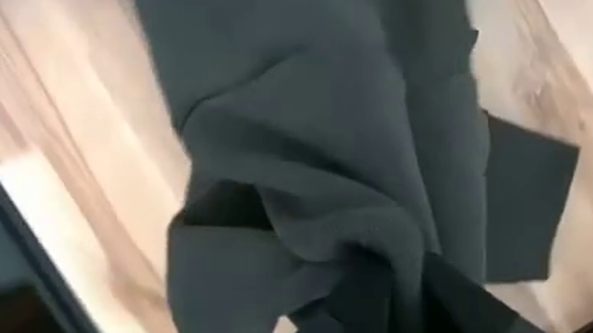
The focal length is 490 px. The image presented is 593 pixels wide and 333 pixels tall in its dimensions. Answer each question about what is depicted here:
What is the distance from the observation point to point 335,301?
0.251 feet

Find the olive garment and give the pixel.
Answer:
(355, 251)

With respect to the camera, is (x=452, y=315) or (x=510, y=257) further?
(x=510, y=257)

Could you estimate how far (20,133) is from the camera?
13.99 inches

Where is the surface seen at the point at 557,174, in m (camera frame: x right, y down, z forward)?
(0.167, 0.005, 0.298)

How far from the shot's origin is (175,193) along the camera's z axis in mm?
339

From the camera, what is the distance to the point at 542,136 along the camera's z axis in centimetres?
29.7

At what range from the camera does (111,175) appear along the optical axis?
1.137 ft

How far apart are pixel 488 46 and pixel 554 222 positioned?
122mm

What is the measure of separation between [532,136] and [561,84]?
4.0 cm

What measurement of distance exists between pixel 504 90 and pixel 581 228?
4.11 inches

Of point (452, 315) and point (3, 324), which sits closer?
point (452, 315)

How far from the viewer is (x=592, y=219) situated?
0.986ft

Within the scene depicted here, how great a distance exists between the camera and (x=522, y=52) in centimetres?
30.3

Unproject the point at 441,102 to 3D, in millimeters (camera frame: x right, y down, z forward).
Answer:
(84, -37, 277)

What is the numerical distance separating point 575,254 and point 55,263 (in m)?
0.352

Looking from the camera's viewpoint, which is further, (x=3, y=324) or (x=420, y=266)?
(x=3, y=324)

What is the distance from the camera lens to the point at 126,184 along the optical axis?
345mm
